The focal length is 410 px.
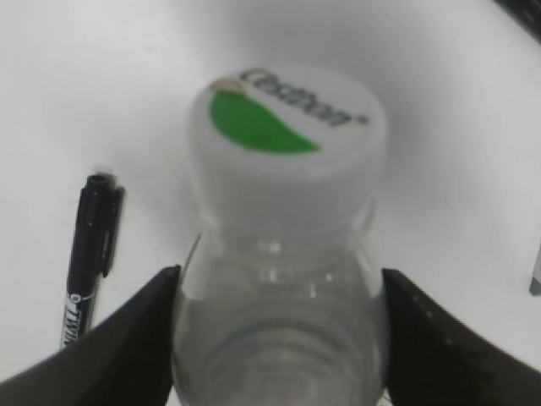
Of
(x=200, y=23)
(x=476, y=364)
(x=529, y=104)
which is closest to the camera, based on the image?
(x=476, y=364)

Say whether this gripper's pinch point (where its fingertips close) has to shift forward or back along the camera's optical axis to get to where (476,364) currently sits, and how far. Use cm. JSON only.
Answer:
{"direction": "back", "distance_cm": 4.7}

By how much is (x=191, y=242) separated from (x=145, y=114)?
0.054m

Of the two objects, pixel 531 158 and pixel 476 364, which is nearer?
pixel 476 364

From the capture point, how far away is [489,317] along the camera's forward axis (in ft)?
0.648

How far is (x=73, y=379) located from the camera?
0.068m

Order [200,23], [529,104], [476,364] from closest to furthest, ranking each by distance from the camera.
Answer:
[476,364] < [200,23] < [529,104]

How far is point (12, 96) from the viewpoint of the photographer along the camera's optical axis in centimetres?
14.1

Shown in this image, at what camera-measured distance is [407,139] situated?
0.159 meters

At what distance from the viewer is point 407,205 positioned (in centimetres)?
17.0

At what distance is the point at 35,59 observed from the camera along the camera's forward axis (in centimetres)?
13.7

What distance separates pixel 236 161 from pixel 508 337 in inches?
6.33

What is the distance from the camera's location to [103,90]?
14.3 cm

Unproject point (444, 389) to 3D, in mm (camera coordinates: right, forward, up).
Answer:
(32, 76, -37)

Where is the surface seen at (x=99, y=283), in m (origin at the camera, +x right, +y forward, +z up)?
(-0.071, 0.172, -0.039)

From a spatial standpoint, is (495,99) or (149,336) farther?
(495,99)

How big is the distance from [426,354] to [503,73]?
0.113 m

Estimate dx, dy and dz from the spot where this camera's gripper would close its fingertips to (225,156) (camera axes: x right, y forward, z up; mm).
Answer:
(-19, 29, 46)

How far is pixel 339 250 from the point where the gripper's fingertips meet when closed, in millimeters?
59

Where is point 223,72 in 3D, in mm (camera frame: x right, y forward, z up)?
(-16, 143, 40)

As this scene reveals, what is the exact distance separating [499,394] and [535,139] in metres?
0.130

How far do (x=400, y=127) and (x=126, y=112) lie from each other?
100mm

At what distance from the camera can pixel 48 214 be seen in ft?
0.524

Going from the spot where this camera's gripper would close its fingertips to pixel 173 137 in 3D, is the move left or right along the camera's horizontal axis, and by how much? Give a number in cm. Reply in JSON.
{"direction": "left", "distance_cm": 3.8}

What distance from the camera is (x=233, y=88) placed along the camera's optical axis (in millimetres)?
145

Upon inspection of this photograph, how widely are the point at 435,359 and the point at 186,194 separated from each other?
107 mm

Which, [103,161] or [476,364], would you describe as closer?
[476,364]
